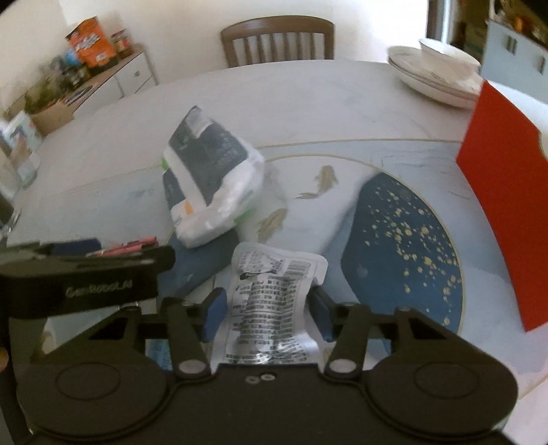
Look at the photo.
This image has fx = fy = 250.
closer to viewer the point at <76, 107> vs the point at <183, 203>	The point at <183, 203>.
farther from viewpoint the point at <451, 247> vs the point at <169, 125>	The point at <169, 125>.
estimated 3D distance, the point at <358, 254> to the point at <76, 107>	794 millimeters.
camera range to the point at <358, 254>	186 millimeters.
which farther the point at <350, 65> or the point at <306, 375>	The point at <350, 65>.
